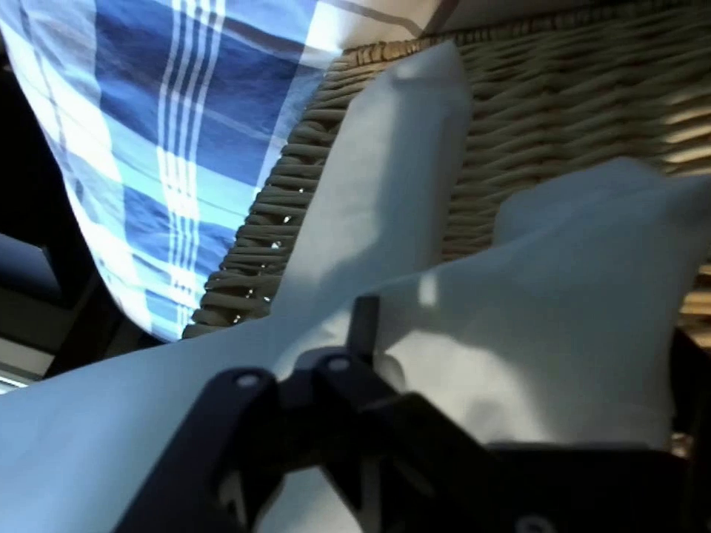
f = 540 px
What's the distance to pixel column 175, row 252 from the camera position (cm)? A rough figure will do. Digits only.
80
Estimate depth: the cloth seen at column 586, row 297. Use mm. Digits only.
139
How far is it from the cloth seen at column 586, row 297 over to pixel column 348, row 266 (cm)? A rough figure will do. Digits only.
9
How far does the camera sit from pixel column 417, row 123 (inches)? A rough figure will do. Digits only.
8
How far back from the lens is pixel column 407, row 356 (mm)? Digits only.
150
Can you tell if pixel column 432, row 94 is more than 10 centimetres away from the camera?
Yes
